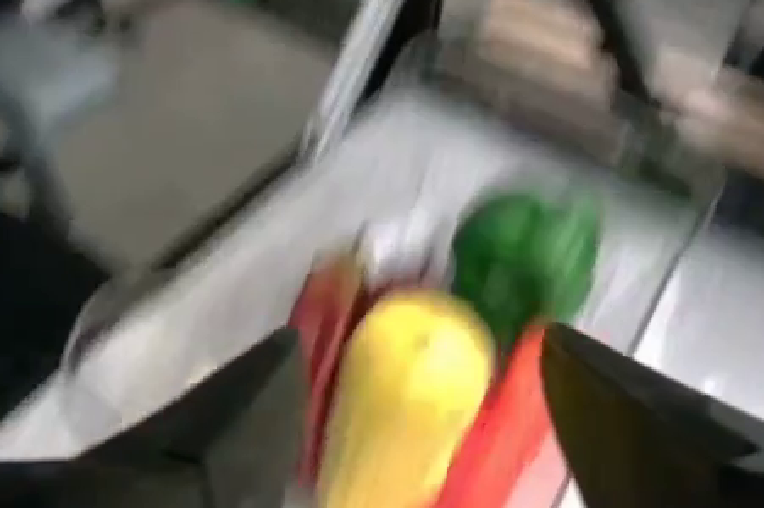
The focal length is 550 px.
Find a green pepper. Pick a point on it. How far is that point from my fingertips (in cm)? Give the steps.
Where the fingertips would meet: pixel (423, 353), depth ≈ 10.9 cm
Green pepper: pixel (529, 254), depth ≈ 25.5 cm
Ahead = object depth − fingertip depth = 25.5 − 10.9 = 14.6 cm
Right of the fingertips ≈ 6.3 cm
Down from the fingertips ≈ -2.1 cm
Total distance = √(ahead² + right² + down²) = √(14.6² + 6.3² + (-2.1)²) = 16.0 cm
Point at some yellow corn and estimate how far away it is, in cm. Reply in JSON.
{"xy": [400, 398], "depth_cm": 19.1}
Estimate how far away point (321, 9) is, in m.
0.48
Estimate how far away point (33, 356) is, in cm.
28.9
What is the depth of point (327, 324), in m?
0.25
